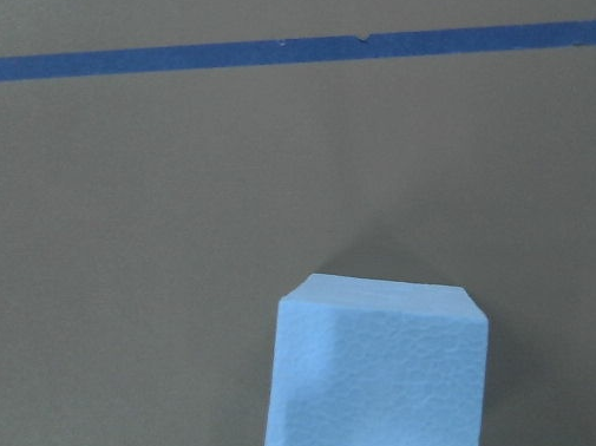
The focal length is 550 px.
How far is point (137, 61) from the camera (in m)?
0.228
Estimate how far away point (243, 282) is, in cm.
22.4
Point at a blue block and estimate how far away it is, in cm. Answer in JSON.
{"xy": [379, 360], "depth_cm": 15.4}
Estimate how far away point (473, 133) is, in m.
0.222
